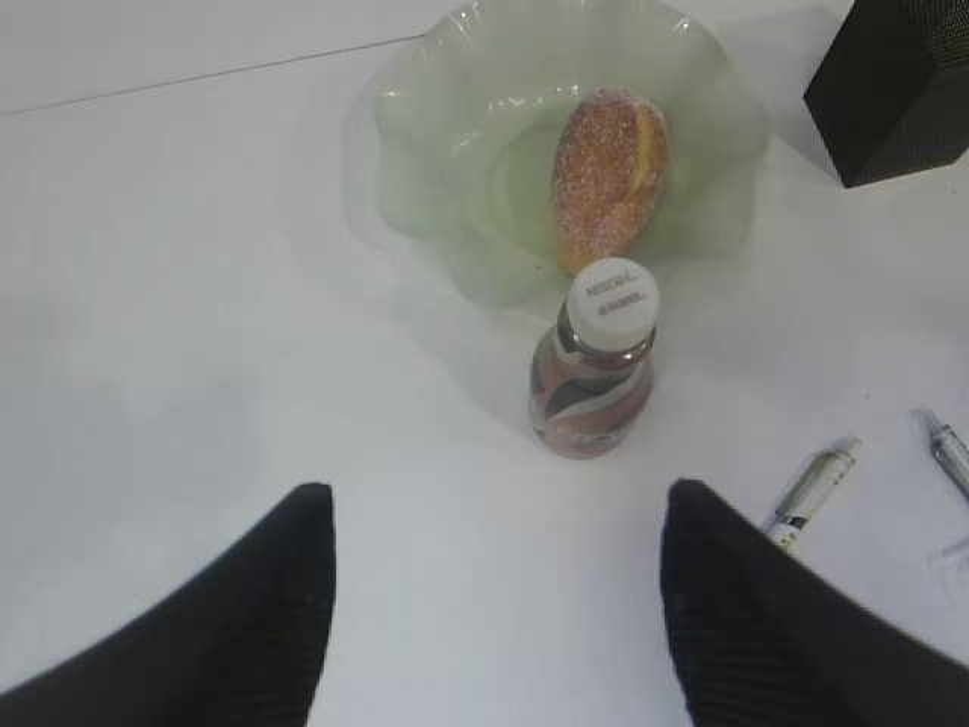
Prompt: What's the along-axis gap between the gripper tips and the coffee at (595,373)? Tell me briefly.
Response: About 0.164 m, forward only.

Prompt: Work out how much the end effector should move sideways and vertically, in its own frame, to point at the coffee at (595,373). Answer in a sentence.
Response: Move the gripper 0.039 m to the right and 0.043 m down.

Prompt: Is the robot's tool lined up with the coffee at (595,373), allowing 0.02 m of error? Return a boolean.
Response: False

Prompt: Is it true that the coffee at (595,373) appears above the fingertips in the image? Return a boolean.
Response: True.

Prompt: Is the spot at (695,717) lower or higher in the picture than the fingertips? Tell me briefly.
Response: The spot at (695,717) is lower in the picture.

